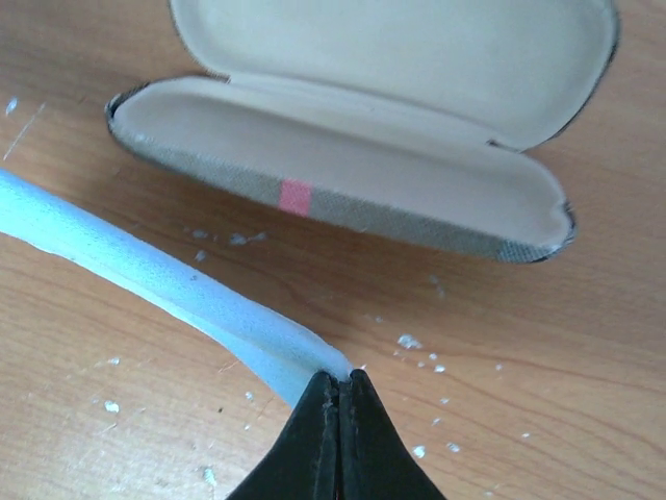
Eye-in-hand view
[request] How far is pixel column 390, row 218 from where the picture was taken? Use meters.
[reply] Roughly 0.122 meters.
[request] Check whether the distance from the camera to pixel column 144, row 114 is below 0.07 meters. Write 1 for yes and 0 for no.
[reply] 0
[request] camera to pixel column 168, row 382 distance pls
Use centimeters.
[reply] Approximately 16.5 centimeters.
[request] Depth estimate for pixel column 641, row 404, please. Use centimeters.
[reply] 16.4 centimeters.
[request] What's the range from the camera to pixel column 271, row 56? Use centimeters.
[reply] 16.6 centimeters, roughly.
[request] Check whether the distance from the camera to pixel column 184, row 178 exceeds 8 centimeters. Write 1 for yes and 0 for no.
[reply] 1
